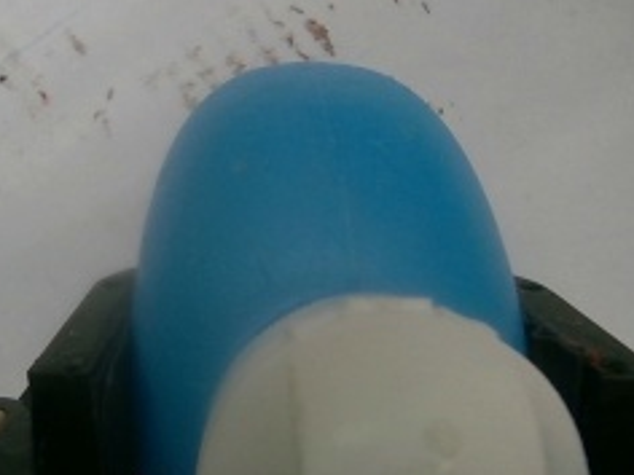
Tell me the distance between the camera and the point at (49,277). Measure in cm.
Answer:
The point at (49,277) sits about 22.0 cm away.
what is distance between the white cap @ (388,454) and the point at (87,336)
Measure in cm.
Answer:
Roughly 5.2 cm.
From the point at (49,277), how far is the point at (87,95) (cm)?
Answer:
Roughly 7.3 cm.
Along the viewing direction, how far away is the white cap @ (388,454) (cm)?
Answer:
Looks like 3.7 cm.
